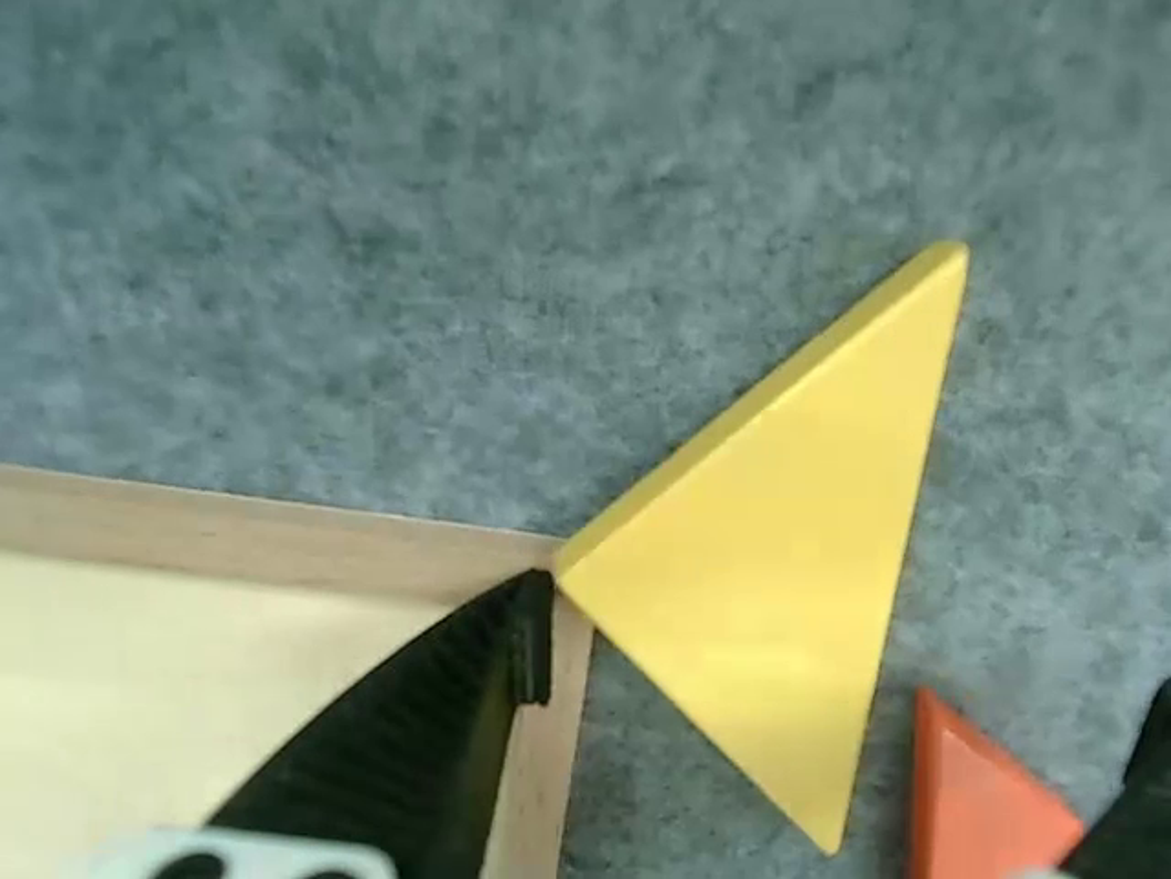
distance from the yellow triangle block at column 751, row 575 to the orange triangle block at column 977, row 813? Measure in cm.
Estimated: 5.5 centimetres.
